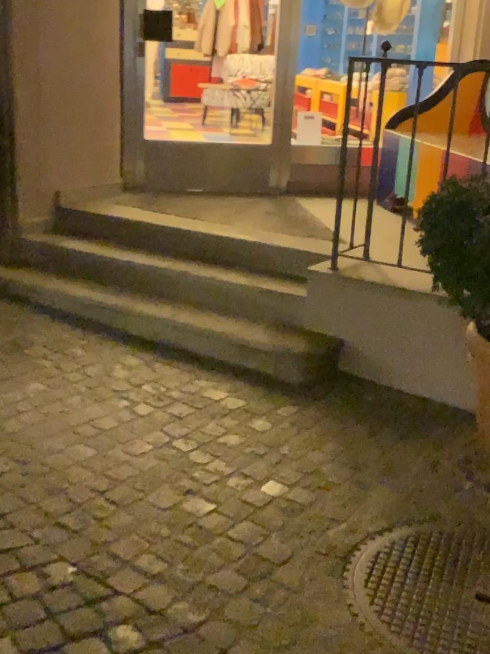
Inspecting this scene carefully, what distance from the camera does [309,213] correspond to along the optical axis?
494 cm

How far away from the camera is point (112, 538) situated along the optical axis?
251 centimetres

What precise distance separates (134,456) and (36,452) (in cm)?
31

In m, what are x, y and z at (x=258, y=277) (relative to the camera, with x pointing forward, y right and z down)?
(4.22, 0.06, -0.23)

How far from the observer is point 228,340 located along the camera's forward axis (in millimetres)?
3839

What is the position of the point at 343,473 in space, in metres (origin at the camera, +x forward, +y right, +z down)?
(2.97, 0.32, 0.48)

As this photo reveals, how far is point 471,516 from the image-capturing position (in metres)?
2.76

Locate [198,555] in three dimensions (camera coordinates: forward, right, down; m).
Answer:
(2.47, -0.13, 0.61)

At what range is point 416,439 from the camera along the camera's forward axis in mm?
3254

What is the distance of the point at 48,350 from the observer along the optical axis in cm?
374

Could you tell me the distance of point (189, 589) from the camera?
2322mm

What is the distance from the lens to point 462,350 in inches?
114

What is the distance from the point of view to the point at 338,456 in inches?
121
